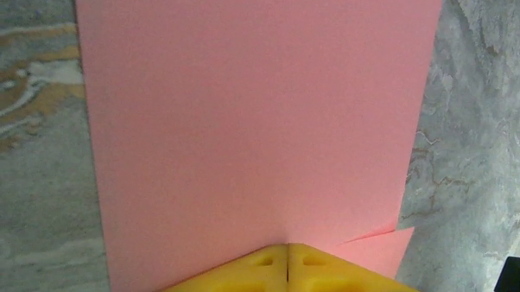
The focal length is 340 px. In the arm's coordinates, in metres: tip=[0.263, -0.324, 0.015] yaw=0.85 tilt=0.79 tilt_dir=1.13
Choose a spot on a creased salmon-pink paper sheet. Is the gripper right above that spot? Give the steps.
Creased salmon-pink paper sheet: at (256, 59)
Going straight down, the gripper lands at: (279, 259)
Error right in the picture ~ -0.007 m
Error up in the picture ~ 0.055 m
Picture right, in the arm's axes = (cos(yaw), sin(yaw)) = (cos(0.85), sin(0.85)) = (0.660, 0.751)
Picture up, in the arm's axes = (-sin(yaw), cos(yaw)) = (-0.751, 0.660)
Move = error right * picture right + error up * picture up = -0.007 * (0.660, 0.751) + 0.055 * (-0.751, 0.660) = (-0.046, 0.031) m
New position = tip + move = (0.263, -0.324) + (-0.046, 0.031) = (0.217, -0.293) m
Distance to move = sqrt((-0.046)**2 + 0.031**2) = 0.055 m
Lined up (within 0.02 m)? 0.055 >= 0.02, so no
